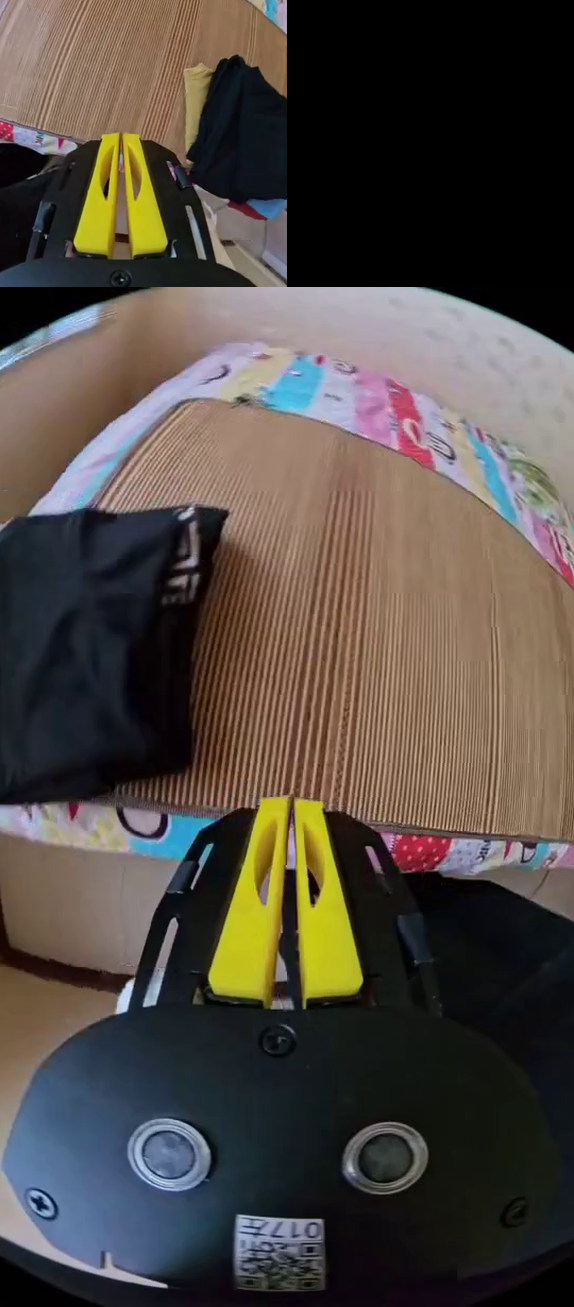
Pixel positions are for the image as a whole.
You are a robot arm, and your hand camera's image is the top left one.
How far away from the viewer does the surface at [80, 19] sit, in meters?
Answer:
around 0.395 m
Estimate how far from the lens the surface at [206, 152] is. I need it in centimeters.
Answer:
around 40.6 cm
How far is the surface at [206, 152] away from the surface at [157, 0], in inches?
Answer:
around 17.8 in
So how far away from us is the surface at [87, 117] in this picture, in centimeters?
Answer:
around 43.3 cm
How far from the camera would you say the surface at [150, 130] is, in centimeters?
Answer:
around 47.3 cm
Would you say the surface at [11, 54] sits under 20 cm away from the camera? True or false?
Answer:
false
